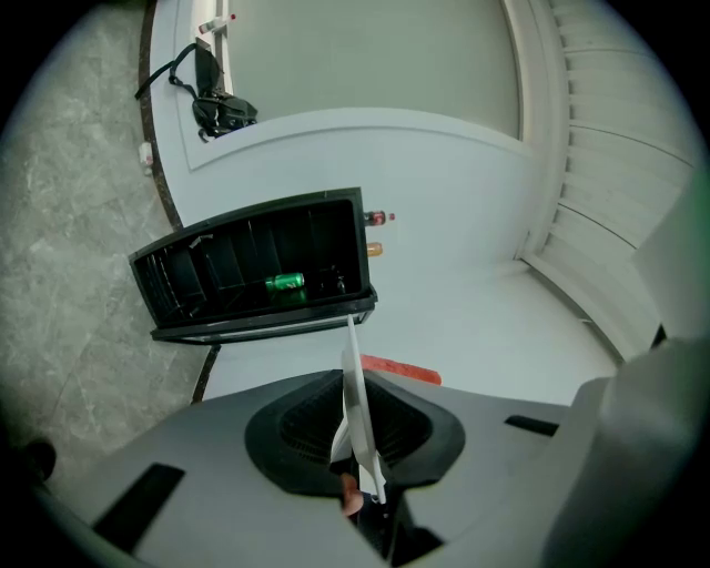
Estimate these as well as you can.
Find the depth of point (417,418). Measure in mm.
55
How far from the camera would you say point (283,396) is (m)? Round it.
0.06
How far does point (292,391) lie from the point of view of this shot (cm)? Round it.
7
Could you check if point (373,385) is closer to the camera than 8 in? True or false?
true
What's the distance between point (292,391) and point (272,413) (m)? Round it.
0.02
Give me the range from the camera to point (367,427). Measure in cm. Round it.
8
